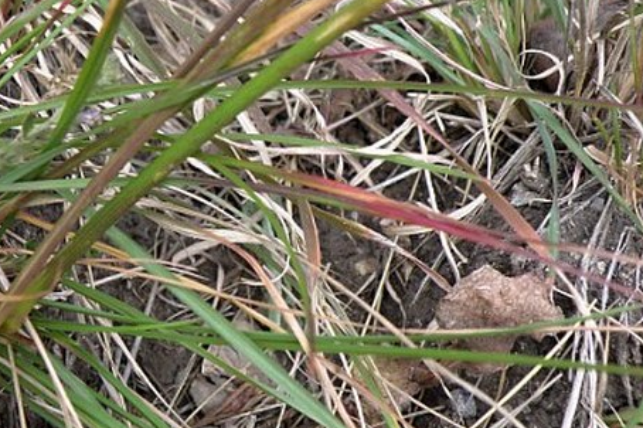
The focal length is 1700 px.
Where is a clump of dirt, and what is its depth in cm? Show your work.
Pixel: (496, 308)
Endpoints: (435, 318), (550, 299)
Size in pixels = √((550 − 435)² + (318 − 299)²) = 117 px
Actual size ≈ 2.8 cm
Distance from the camera = focal length × actual size ÷ size in pixels = 1700 × 2.8 ÷ 117 = 40.7 cm
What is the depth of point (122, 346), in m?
0.408
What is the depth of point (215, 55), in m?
0.345
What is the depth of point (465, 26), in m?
0.446
